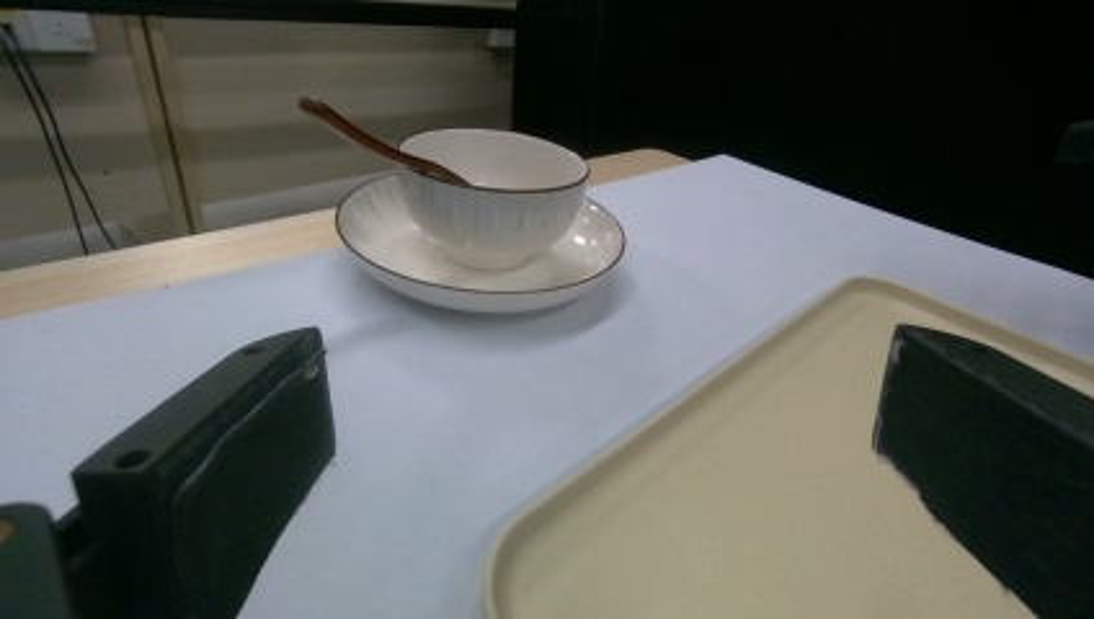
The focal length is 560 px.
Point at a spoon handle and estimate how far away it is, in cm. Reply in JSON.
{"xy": [313, 107], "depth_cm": 22.4}
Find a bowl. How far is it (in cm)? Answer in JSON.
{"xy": [491, 223], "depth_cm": 30.0}
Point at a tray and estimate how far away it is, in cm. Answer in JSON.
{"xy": [741, 514], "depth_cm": 22.2}
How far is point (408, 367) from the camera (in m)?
0.277
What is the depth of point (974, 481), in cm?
7.2
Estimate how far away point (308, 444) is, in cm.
8.0
